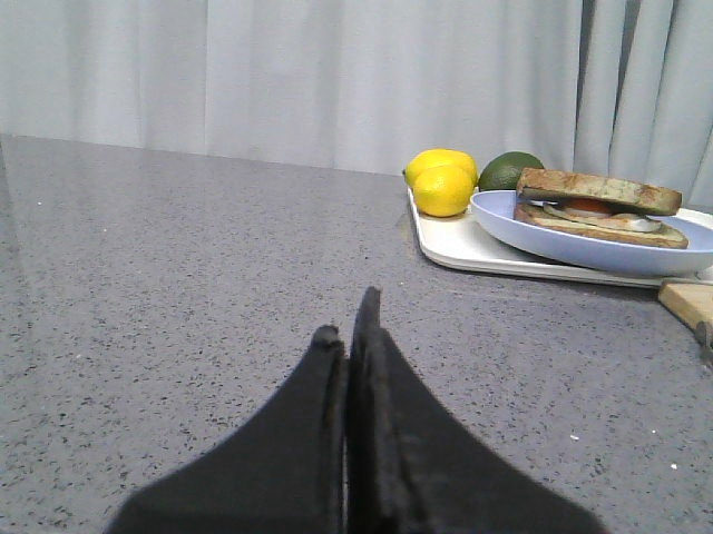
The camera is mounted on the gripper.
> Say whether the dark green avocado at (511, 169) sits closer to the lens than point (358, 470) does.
No.
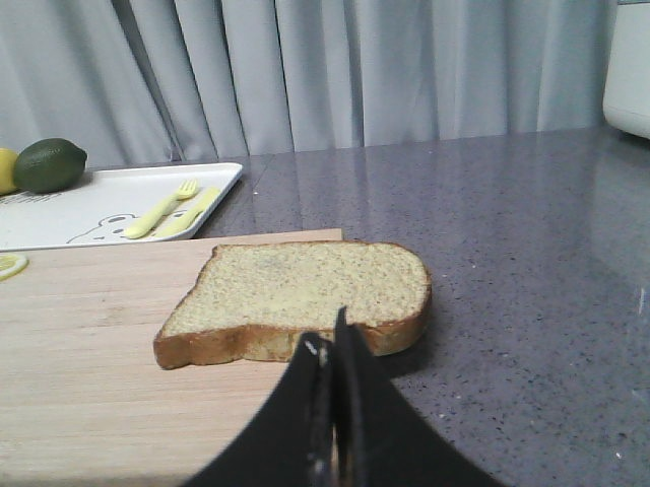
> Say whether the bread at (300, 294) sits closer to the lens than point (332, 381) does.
No.
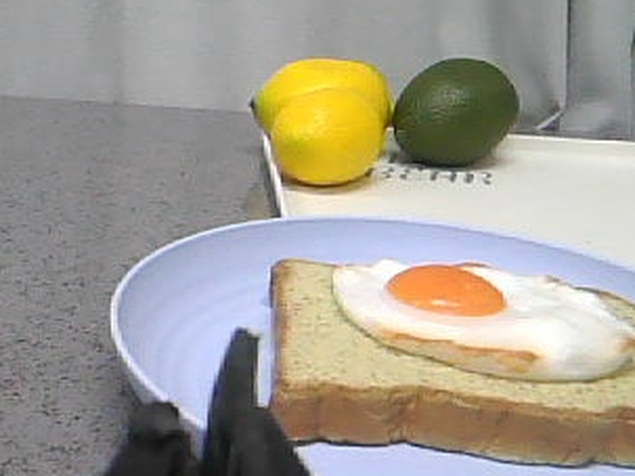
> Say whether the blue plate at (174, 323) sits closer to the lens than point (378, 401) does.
No.
